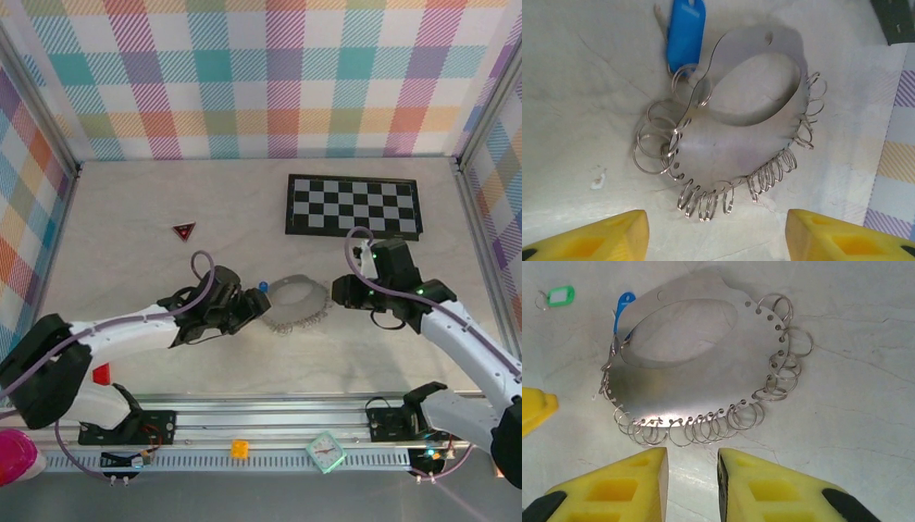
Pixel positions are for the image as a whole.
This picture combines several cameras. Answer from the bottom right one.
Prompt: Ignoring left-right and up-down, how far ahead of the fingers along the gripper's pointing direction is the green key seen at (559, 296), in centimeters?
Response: 26.3 centimeters.

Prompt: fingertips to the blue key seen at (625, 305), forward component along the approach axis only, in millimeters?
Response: 207 millimeters.

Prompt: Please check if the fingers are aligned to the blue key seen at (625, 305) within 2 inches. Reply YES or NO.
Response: NO.

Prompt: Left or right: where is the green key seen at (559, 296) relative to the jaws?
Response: Left.

